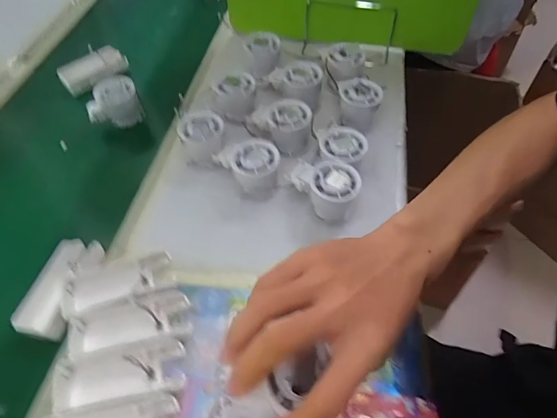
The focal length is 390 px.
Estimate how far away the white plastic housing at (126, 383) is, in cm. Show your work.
Endpoints: (51, 396), (183, 375)
Physical size: about 12.2 cm
Size in pixels = sqrt((183 - 51)^2 + (396 - 375)^2) = 134 px
Distance from the camera = focal length * physical size / size in pixels = 390 * 12.2 / 134 = 35.5 cm
